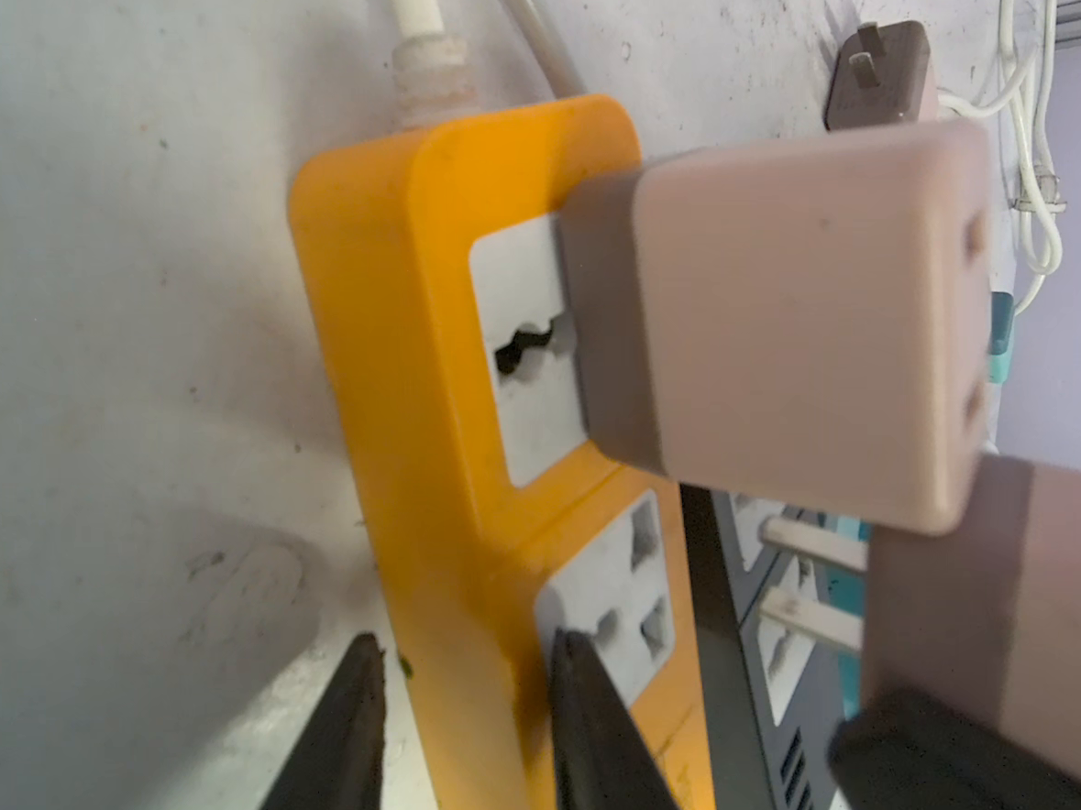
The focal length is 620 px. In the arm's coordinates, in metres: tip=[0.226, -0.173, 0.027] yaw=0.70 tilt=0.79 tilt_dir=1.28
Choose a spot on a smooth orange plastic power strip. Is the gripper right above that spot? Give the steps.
Smooth orange plastic power strip: pixel (397, 311)
Going straight down, the gripper lands at: (467, 678)
Gap right in the image ≈ -0.014 m
Gap up in the image ≈ 0.053 m
Image right, in the arm's axes = (cos(yaw), sin(yaw)) = (cos(0.70), sin(0.70)) = (0.765, 0.644)
Image up, in the arm's axes = (-sin(yaw), cos(yaw)) = (-0.644, 0.765)
Move = gap right * image right + gap up * image up = -0.014 * (0.765, 0.644) + 0.053 * (-0.644, 0.765) = (-0.045, 0.032) m
New position = tip + move = (0.226, -0.173) + (-0.045, 0.032) = (0.181, -0.141) m
Length of the move = sqrt((-0.045)^2 + 0.032^2) = 0.055 m
Lined up (within 0.02 m)? 0.055 >= 0.02, so no
